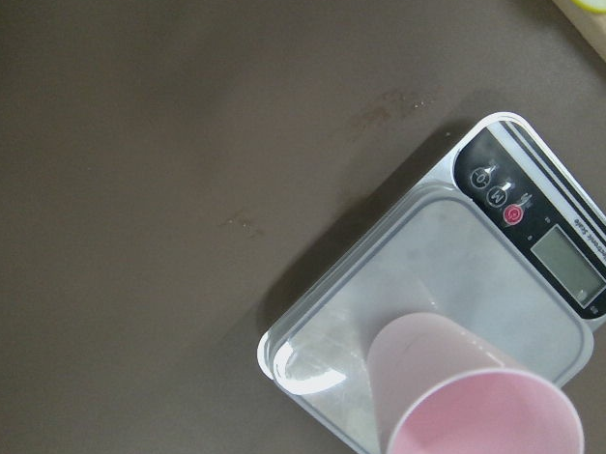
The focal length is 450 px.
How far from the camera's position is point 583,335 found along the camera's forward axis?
256 mm

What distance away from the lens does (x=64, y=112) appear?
242 millimetres

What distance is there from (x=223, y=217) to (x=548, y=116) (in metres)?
0.20

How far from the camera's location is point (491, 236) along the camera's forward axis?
239 mm

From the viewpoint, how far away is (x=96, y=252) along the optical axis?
259 millimetres

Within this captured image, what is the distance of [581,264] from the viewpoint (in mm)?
264

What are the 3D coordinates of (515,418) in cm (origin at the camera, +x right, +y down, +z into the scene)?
(9.2, 8.3, 19.3)

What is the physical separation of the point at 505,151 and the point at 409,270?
0.278ft

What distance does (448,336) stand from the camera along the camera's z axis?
0.20m

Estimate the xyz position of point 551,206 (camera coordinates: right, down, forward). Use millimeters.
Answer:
(141, -12, 254)

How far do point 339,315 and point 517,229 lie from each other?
4.44 inches

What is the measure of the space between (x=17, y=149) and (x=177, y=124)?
8.7cm

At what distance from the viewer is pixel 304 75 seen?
9.79 inches

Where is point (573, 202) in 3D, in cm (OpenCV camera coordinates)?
(15.4, -1.4, 25.5)

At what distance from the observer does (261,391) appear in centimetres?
28.5

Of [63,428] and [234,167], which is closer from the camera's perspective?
[234,167]

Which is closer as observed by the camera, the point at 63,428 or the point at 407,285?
the point at 407,285

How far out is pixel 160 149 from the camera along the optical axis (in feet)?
0.82

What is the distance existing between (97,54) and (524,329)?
0.908 feet

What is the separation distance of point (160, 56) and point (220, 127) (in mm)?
48
